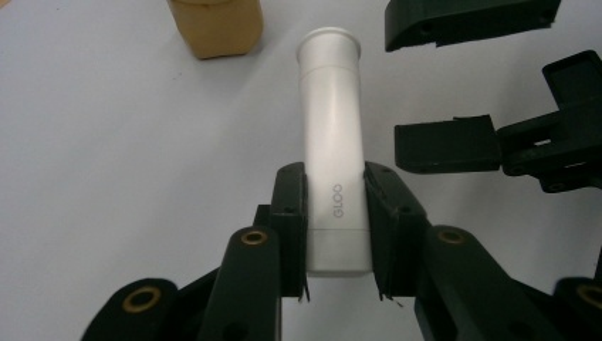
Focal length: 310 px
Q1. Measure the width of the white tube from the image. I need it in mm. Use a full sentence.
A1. The real-world width of the white tube is close to 16 mm.

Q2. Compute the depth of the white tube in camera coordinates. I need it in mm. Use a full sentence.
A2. From where the picture was taken, the white tube is about 79 mm away.

